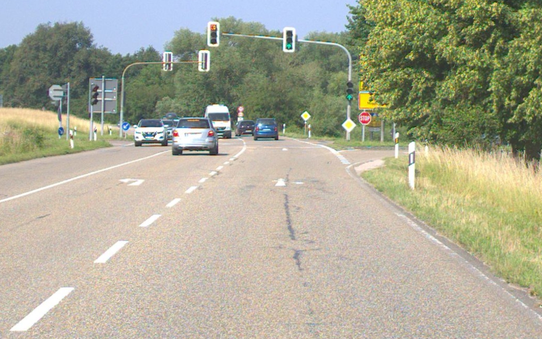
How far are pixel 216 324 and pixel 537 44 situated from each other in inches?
1488

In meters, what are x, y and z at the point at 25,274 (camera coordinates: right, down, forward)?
(-2.33, 0.99, 17.13)

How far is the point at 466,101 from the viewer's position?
51.3 m

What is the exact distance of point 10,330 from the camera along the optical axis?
12633 mm

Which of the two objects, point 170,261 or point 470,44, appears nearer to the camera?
point 170,261

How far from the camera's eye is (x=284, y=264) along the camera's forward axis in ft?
60.6

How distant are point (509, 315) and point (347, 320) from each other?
1.35 meters

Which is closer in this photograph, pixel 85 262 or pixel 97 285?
pixel 97 285

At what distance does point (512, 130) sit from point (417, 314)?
1435 inches

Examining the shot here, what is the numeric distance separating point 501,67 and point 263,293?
3546 centimetres

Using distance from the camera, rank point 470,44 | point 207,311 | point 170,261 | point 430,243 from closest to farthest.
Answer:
1. point 207,311
2. point 170,261
3. point 430,243
4. point 470,44

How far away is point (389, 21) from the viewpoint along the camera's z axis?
57.5m

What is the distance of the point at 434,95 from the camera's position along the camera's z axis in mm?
51894

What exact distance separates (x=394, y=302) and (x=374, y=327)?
171 cm

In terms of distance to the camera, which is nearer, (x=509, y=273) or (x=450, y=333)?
(x=450, y=333)

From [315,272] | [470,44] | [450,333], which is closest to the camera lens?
[450,333]

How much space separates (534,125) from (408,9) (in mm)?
4863

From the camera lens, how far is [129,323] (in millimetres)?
13253

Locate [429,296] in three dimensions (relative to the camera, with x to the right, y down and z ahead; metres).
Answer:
(1.35, 1.08, 15.32)

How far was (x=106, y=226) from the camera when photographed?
24232 mm

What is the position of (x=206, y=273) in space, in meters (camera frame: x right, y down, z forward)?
(-0.63, 0.99, 17.46)

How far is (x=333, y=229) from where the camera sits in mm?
24053

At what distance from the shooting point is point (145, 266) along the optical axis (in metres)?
17.9
